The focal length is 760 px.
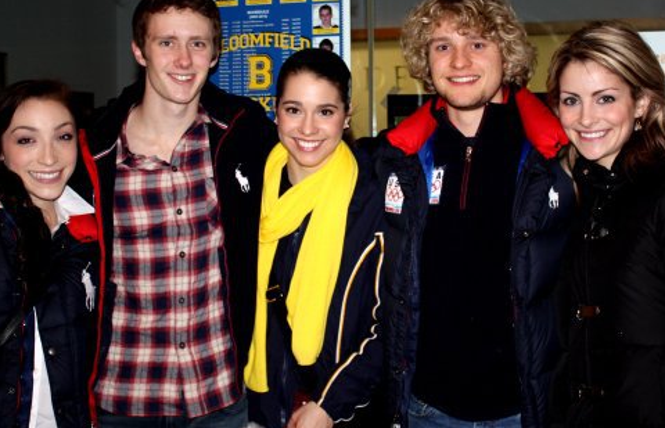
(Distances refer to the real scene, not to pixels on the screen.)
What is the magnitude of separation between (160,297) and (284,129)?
597 mm

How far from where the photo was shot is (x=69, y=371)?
201cm

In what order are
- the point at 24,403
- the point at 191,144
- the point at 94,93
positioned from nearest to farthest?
the point at 24,403, the point at 191,144, the point at 94,93

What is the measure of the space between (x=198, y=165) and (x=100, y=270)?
42 centimetres

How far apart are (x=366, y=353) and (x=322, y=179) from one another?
0.50 m

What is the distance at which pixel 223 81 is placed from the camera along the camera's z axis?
10.5 feet

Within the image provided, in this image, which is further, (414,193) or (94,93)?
(94,93)

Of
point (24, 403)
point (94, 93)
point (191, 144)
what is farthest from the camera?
point (94, 93)

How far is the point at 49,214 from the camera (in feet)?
7.01

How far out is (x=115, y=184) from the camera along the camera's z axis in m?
2.19

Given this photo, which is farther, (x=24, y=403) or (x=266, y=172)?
(x=266, y=172)

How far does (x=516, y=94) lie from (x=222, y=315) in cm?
108

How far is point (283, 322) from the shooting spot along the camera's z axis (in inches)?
85.0

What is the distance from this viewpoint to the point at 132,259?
2.15m

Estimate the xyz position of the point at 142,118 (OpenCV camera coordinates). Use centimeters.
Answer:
(-59, -29, 231)

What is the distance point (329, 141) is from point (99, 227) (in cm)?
70

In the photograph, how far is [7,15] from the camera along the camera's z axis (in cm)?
690

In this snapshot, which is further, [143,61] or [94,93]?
[94,93]

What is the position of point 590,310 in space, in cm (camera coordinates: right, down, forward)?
(64, 24, 189)

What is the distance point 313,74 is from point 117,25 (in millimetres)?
6704

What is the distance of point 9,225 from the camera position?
192 cm

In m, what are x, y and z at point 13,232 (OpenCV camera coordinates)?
(-0.82, 0.05, 1.93)

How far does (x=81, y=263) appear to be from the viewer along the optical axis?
6.90ft
